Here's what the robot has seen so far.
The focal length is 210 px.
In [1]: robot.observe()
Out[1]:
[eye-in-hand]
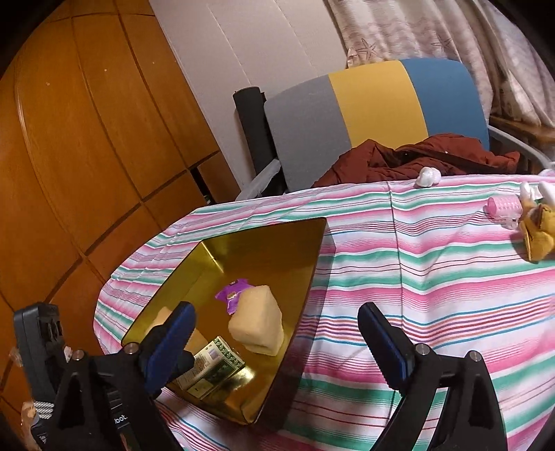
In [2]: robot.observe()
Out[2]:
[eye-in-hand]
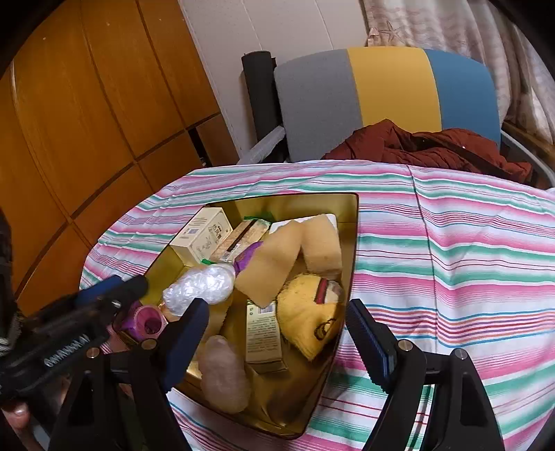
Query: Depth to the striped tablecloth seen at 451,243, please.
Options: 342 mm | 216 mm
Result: 216 mm
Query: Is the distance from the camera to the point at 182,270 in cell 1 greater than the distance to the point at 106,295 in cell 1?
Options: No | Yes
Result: No
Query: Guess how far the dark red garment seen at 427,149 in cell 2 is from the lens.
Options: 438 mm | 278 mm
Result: 438 mm
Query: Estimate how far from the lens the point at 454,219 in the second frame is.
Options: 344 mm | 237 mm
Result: 237 mm
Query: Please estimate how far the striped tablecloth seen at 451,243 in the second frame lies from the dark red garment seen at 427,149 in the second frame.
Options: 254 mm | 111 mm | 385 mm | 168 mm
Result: 385 mm
